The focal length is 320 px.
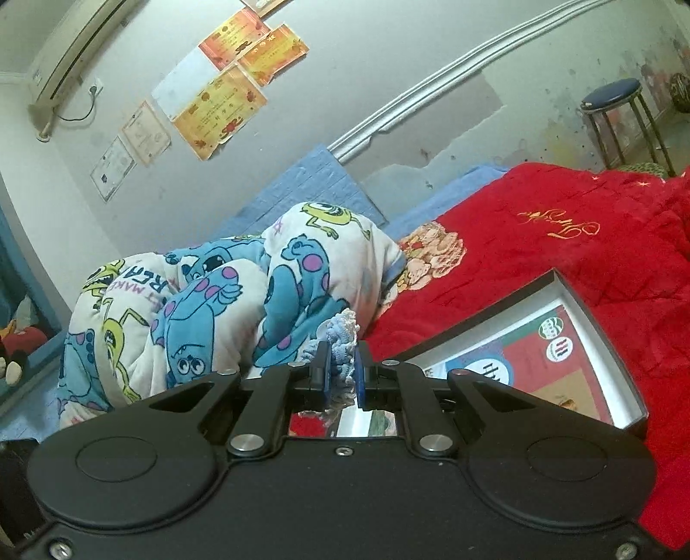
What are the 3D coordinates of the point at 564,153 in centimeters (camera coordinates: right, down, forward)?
(99.1, -53.0, 112.4)

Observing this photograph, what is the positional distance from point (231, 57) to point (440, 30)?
34.70 inches

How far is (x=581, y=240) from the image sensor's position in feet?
1.14

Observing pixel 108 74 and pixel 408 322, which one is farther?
pixel 108 74

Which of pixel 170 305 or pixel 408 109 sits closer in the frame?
pixel 170 305

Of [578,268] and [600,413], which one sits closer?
[600,413]

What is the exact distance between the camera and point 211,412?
66 mm

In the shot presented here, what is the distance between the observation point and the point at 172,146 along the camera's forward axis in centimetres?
120.9

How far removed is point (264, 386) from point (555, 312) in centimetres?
33.5

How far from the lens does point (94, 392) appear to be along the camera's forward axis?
52.3 cm

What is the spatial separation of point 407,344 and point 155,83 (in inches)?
59.70

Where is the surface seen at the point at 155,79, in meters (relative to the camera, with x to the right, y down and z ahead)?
(-0.869, -0.886, 1.101)

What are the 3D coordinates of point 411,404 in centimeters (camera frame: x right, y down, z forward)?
(1.6, 3.2, 7.2)

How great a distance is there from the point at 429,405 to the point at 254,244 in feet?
2.40

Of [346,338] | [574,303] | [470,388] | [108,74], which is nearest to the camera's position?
[470,388]

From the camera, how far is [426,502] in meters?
0.04

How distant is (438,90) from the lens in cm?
110.2

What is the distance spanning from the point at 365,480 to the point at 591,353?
11.54 inches

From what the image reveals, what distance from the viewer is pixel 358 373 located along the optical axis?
4.28 inches

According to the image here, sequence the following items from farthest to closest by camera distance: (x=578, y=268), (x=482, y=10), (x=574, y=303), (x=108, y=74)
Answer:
(x=108, y=74)
(x=482, y=10)
(x=578, y=268)
(x=574, y=303)

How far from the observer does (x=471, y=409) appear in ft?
0.22

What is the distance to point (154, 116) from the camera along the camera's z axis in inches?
45.72

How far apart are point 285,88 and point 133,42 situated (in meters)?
0.91
